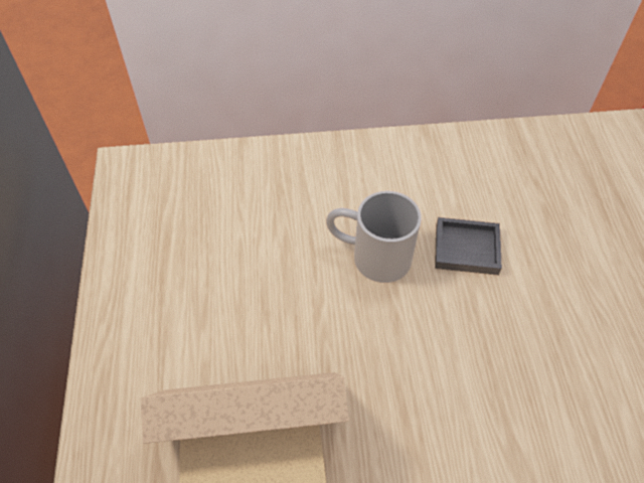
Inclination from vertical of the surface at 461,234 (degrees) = 90
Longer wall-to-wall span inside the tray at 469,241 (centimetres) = 6.3
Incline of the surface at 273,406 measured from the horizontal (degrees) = 25
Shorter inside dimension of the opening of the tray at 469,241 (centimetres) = 5.4
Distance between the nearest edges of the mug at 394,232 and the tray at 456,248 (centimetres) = 2.7
